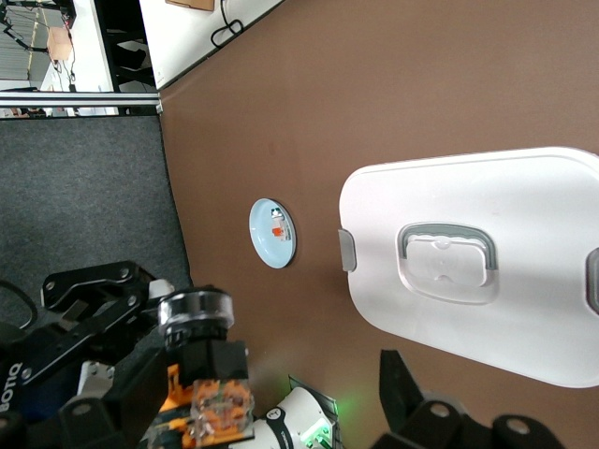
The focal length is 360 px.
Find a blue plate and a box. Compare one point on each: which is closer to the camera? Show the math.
Blue plate: pixel (271, 224), depth ≈ 92.4 cm
Box: pixel (59, 41), depth ≈ 227.7 cm
Comparison: 92.4 < 227.7
Answer: blue plate
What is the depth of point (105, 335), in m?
0.207
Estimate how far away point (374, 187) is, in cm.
47.7
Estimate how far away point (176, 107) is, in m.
1.247
